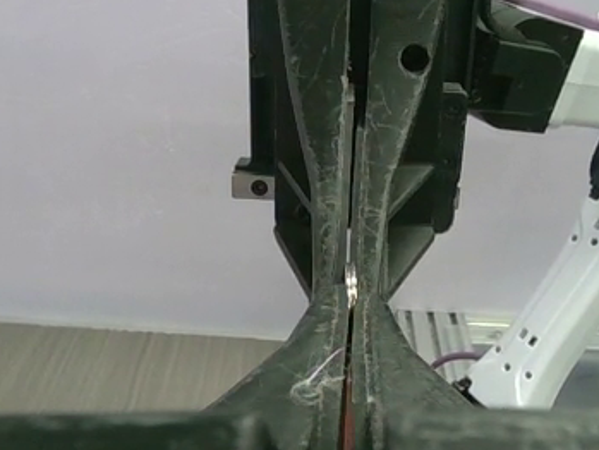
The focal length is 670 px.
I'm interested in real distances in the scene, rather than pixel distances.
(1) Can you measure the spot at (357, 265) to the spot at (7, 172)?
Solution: 28.6 in
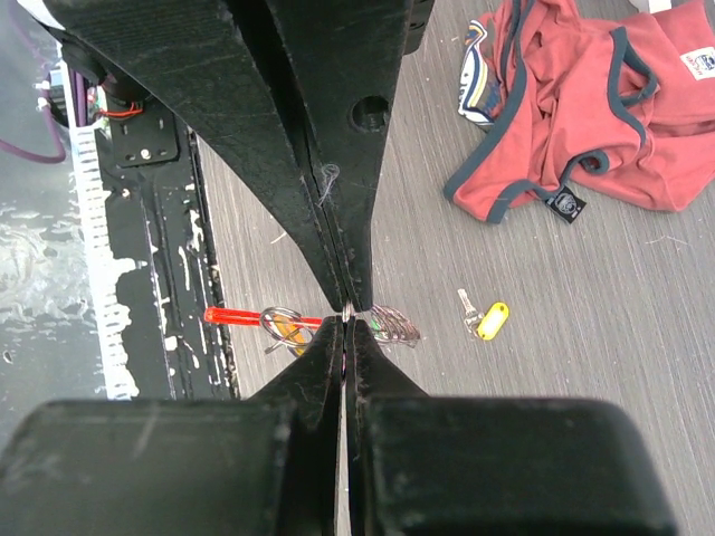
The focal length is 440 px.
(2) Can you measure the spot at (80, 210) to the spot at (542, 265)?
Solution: 21.0 in
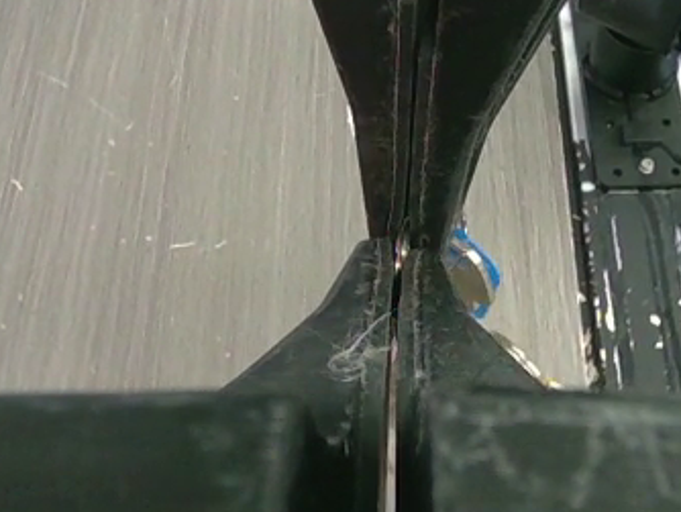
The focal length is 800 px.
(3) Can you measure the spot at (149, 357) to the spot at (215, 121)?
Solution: 7.0 in
